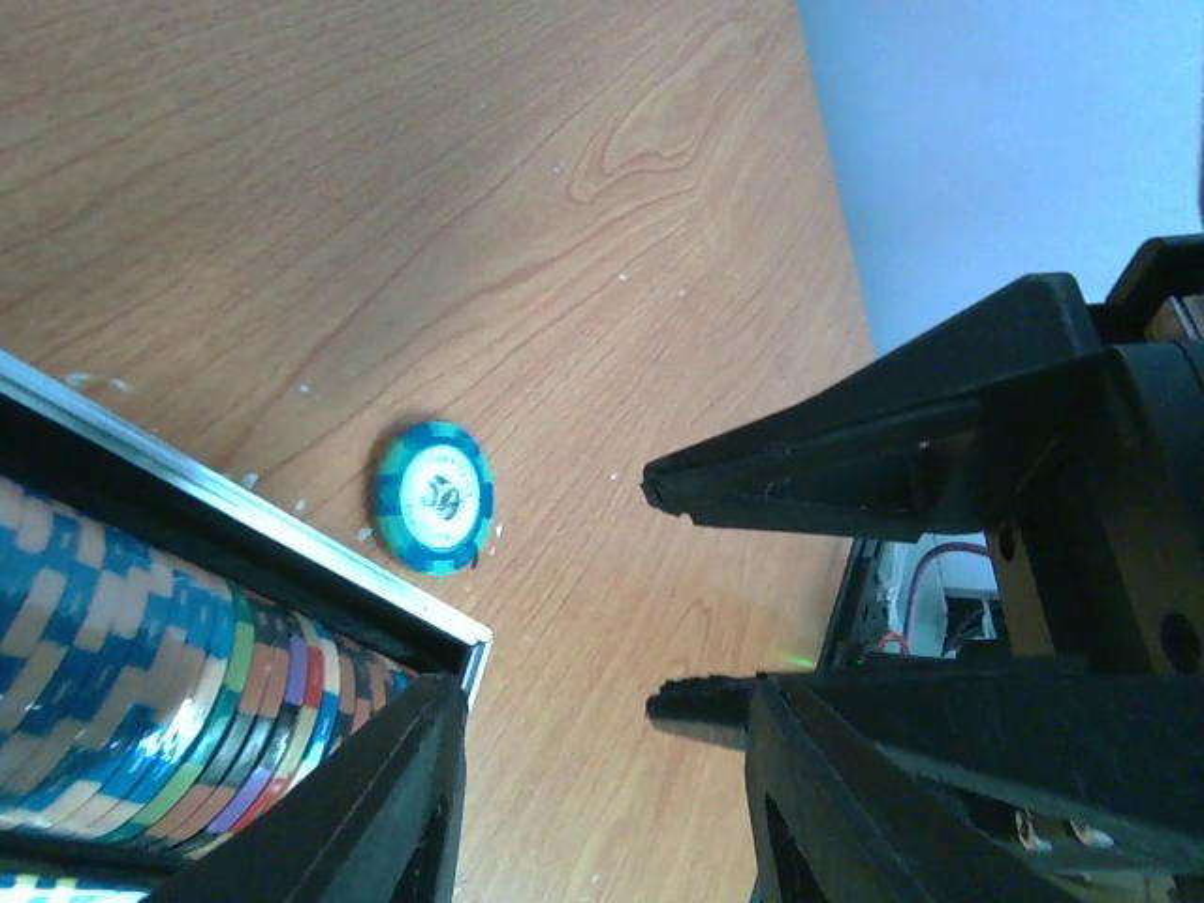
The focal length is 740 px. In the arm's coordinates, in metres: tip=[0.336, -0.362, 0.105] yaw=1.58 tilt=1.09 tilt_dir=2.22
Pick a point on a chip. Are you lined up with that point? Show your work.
Chip: at (437, 478)
Going straight down, the gripper lands at: (358, 684)
Error right in the image ≈ 0.049 m
Error up in the image ≈ 0.040 m
Image right, in the arm's axes = (cos(yaw), sin(yaw)) = (cos(1.58), sin(1.58)) = (-0.009, 1.000)
Image up, in the arm's axes = (-sin(yaw), cos(yaw)) = (-1.000, -0.009)
Move = error right × image right + error up × image up = 0.049 × (-0.009, 1.000) + 0.040 × (-1.000, -0.009) = (-0.040, 0.049) m
Goal = tip + move = (0.336, -0.362) + (-0.040, 0.049) = (0.296, -0.313) m
Length of the move = √((-0.040)² + 0.049²) = 0.063 m
Lined up (within 0.02 m)? 0.063 ≥ 0.02, so no
